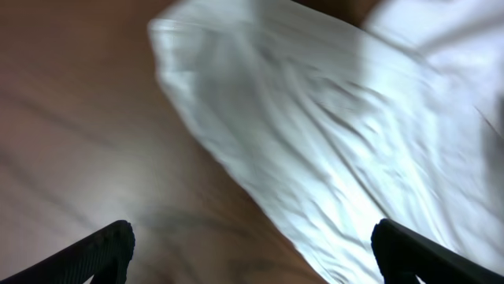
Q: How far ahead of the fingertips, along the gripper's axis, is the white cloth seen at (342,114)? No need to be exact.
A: 184 millimeters
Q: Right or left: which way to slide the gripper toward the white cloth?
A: Right
